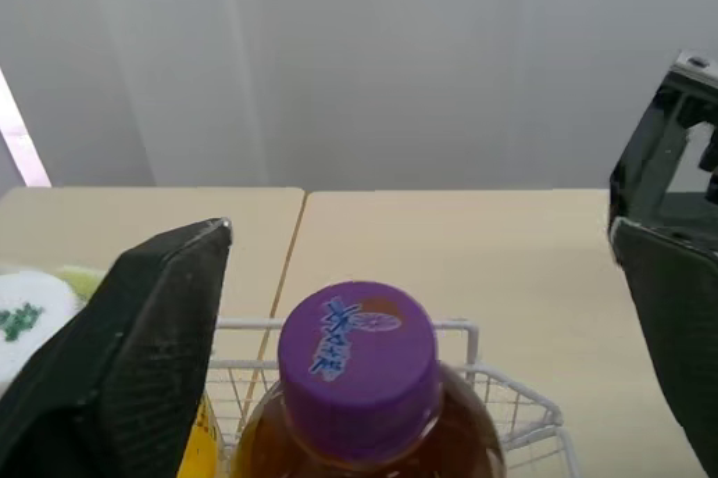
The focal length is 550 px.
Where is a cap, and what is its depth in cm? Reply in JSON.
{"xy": [357, 345], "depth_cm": 9.6}
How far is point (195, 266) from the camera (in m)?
0.083
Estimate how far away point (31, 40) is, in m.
0.758
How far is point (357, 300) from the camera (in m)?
0.105
